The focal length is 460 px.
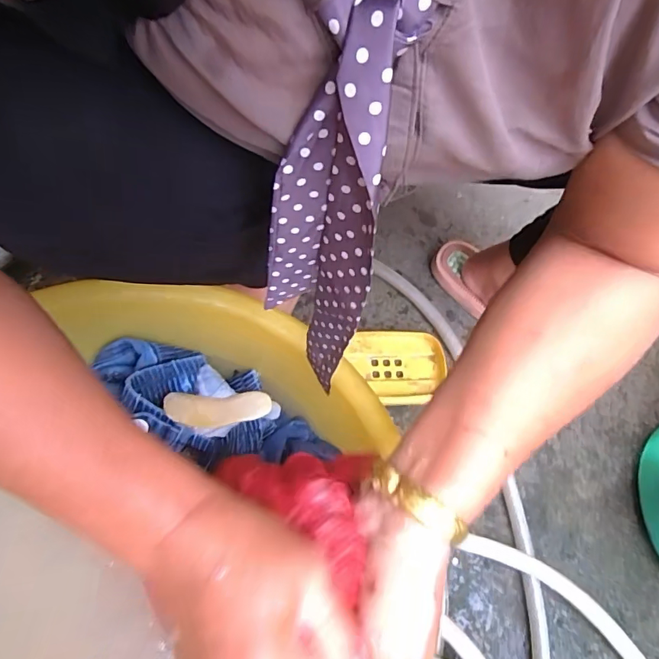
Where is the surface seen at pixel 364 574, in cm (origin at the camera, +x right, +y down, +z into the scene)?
(1.9, 13.4, 25.0)

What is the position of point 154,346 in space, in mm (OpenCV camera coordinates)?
(-174, 17, 456)

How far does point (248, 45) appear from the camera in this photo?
0.549ft

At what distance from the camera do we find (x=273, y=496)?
0.280m

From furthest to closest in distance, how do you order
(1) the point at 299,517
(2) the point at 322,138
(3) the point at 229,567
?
1. (1) the point at 299,517
2. (3) the point at 229,567
3. (2) the point at 322,138

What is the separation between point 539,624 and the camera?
1.642 ft

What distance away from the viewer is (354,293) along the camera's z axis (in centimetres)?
26.7

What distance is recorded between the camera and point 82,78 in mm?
202

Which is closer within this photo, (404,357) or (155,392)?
(155,392)

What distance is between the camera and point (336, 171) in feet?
0.682

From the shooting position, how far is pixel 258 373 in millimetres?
479

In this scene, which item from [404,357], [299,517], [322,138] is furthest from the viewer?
[404,357]

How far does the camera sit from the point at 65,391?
237 mm

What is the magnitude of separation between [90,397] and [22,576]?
26.8 cm

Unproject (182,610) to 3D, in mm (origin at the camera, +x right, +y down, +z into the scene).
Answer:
(-70, 134, 219)

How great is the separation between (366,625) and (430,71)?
257 mm

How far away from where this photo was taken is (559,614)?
51.8 centimetres

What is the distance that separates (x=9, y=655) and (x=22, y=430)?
288 millimetres

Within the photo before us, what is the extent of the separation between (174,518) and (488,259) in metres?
0.503

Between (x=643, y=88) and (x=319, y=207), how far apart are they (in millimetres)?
144

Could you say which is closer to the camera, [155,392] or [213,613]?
[213,613]

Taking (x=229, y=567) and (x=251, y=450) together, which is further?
(x=251, y=450)

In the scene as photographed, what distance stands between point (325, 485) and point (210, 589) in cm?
8.8
